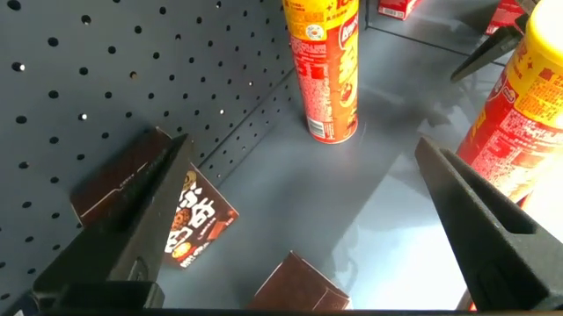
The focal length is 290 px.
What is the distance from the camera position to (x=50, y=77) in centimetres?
19.3

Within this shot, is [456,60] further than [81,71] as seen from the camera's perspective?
Yes

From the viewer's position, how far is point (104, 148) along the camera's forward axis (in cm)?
24.4

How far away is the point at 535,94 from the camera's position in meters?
0.172

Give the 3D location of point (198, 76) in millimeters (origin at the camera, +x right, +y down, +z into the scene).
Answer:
(-81, -81, 279)

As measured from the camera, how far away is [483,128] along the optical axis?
0.225 meters

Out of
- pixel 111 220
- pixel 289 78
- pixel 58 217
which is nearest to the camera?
pixel 111 220

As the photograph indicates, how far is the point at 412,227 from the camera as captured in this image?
309 millimetres

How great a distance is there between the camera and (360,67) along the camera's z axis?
443 millimetres

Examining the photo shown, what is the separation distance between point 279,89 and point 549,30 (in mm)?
271

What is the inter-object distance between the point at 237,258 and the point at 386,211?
0.582 feet

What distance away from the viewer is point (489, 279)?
79mm

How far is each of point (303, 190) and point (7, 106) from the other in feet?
0.906

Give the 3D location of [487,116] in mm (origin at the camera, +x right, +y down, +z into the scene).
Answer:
(157, -33, 218)

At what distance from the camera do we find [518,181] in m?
0.234

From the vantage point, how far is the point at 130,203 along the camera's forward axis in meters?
0.085

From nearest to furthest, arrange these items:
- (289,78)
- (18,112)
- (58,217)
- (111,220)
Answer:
1. (111,220)
2. (18,112)
3. (58,217)
4. (289,78)

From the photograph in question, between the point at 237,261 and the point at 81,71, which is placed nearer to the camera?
the point at 81,71

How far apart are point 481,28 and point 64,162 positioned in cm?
56.4

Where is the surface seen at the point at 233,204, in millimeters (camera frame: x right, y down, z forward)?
(-61, 56, 366)

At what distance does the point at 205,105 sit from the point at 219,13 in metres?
0.090

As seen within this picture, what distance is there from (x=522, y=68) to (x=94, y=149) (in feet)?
1.025

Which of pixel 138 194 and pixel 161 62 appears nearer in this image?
pixel 138 194
